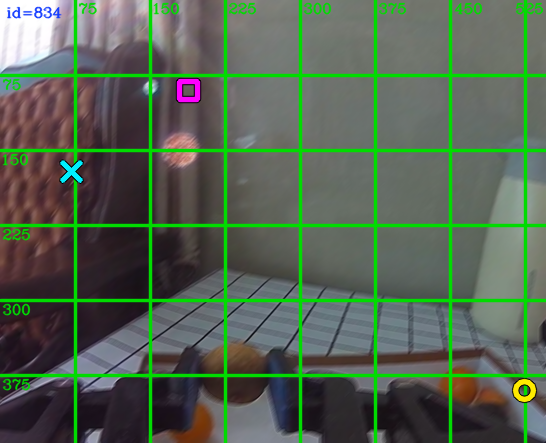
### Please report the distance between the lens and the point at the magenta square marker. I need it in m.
0.67

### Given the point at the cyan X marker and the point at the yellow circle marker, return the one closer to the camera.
point at the yellow circle marker

